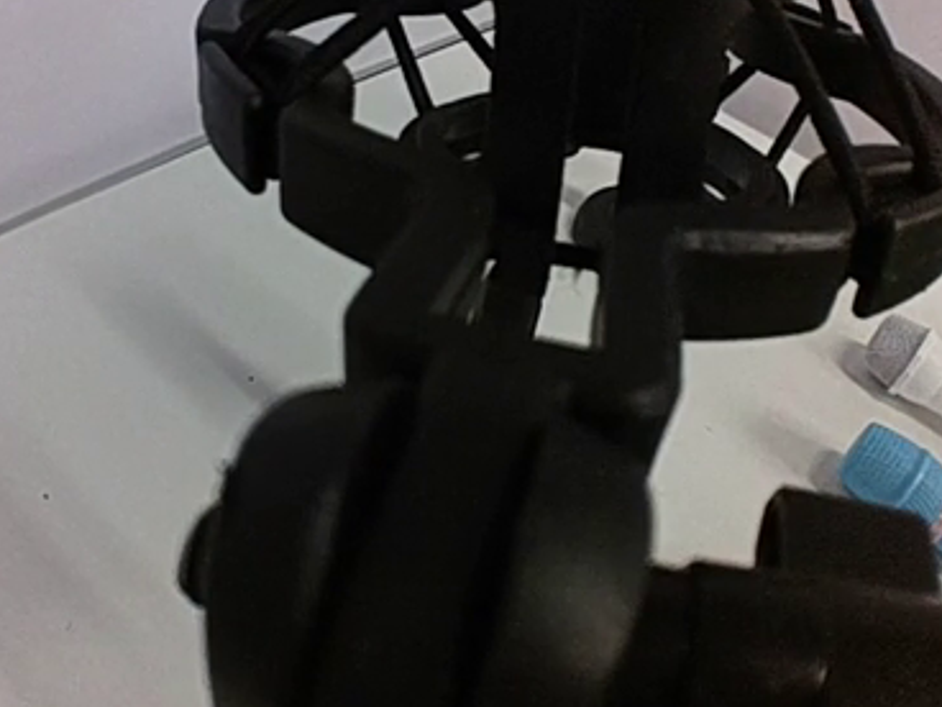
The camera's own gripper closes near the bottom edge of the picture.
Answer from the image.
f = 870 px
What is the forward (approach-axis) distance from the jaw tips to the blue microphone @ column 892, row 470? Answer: 254 millimetres
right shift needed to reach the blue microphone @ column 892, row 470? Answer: yep
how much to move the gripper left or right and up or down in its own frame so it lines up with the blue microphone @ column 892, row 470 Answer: right by 259 millimetres; down by 190 millimetres
